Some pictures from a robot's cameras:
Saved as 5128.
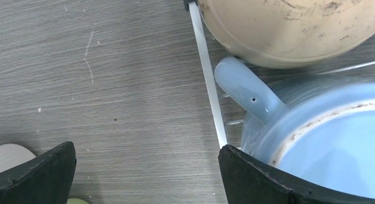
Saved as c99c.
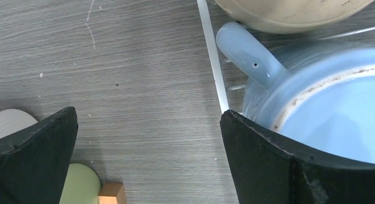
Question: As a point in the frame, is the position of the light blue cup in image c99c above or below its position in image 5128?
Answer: Above.

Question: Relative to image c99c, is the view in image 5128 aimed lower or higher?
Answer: Higher.

